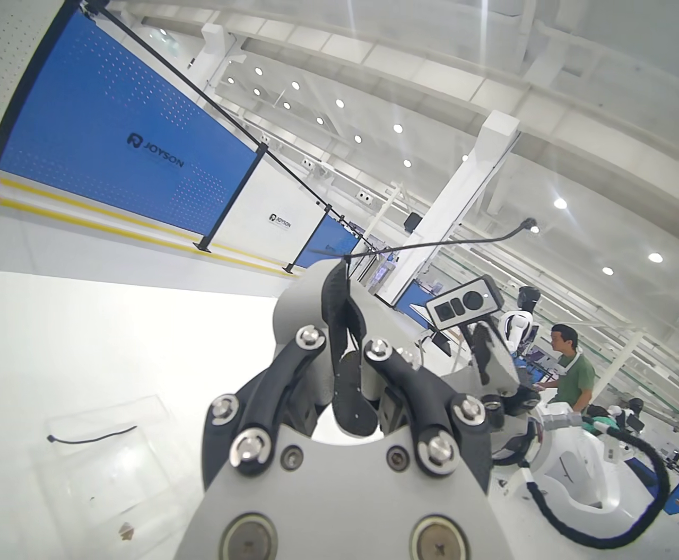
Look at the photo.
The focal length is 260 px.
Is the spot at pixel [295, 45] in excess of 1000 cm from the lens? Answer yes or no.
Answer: No.
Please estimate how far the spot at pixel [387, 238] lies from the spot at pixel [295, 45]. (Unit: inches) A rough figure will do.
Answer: roughly 173 in
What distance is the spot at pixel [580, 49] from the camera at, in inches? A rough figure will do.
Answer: It's roughly 104 in from the lens.
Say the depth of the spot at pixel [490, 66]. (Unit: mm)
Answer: It's about 3595 mm away.
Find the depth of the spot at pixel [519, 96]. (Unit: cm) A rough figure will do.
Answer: I'd estimate 352 cm.
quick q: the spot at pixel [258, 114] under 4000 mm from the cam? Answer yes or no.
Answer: No.
